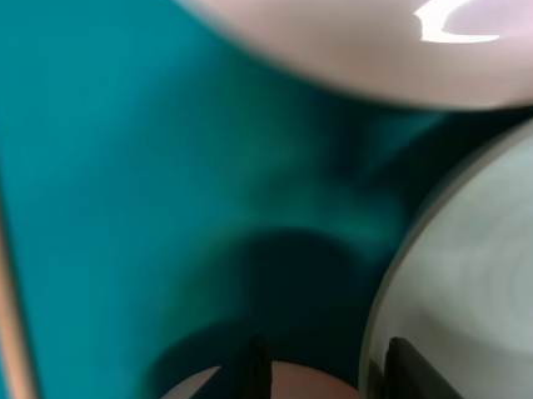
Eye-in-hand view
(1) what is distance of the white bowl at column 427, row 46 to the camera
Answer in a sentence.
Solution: The distance from the camera to the white bowl at column 427, row 46 is 104 mm.
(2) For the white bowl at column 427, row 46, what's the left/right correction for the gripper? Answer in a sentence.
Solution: The horizontal offset in the image from the tool tip to the white bowl at column 427, row 46 is 26 mm to the right.
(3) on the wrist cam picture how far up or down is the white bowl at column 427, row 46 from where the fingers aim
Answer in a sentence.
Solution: Relative to where the jaws point in the wrist view, the white bowl at column 427, row 46 is 66 mm up.
